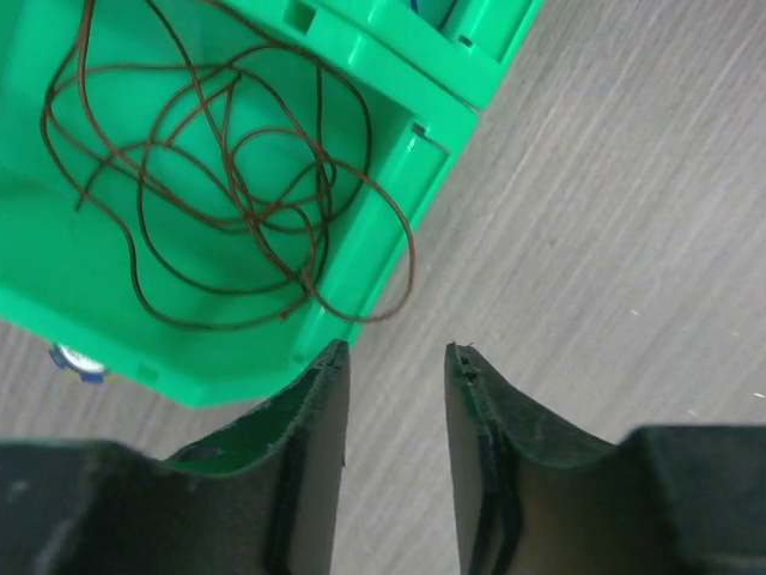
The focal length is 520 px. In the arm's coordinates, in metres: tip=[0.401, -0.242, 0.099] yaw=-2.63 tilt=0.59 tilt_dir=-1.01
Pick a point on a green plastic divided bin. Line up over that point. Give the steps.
Green plastic divided bin: at (28, 258)
Where the gripper would land: (411, 278)
Gap right in the picture ≈ -0.125 m
Gap up in the picture ≈ 0.022 m
Picture right, in the arm's axes = (cos(yaw), sin(yaw)) = (cos(-2.63), sin(-2.63)) = (-0.872, -0.490)
Picture up, in the arm's axes = (-sin(yaw), cos(yaw)) = (0.490, -0.872)
Move = gap right × picture right + gap up × picture up = -0.125 × (-0.872, -0.490) + 0.022 × (0.490, -0.872) = (0.120, 0.042) m
Goal = tip + move = (0.401, -0.242) + (0.120, 0.042) = (0.521, -0.200) m
Distance to move = √(0.120² + 0.042²) = 0.127 m
Lined up before the move (within 0.02 m)? 0.127 ≥ 0.02, so no
